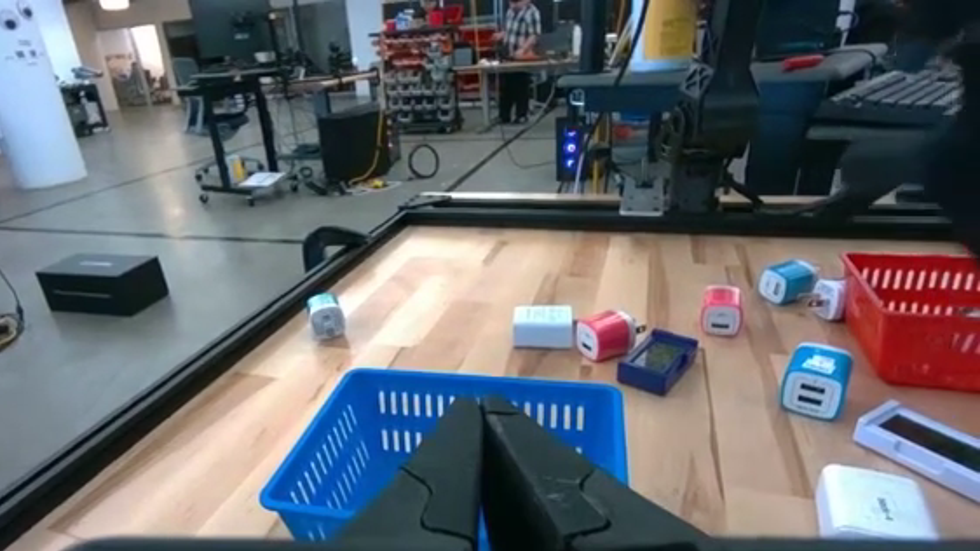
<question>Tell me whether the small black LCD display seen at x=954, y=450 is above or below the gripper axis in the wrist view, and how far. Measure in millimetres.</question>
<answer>111 mm down</answer>
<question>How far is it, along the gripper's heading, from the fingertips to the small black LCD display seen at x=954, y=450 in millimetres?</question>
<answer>roughly 159 mm</answer>
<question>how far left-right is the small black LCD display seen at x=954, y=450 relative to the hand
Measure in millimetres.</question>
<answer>268 mm to the right</answer>
